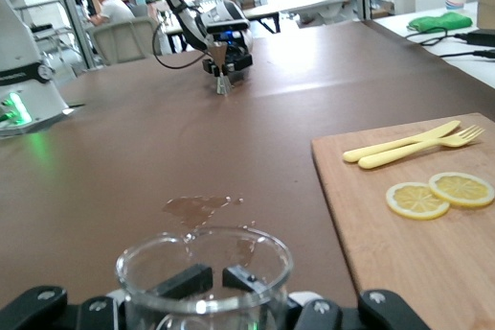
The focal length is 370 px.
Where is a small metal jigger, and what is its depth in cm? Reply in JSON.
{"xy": [217, 50], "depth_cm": 87.3}
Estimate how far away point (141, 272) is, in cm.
14.3
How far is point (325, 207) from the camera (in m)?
0.414
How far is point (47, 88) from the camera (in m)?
0.941
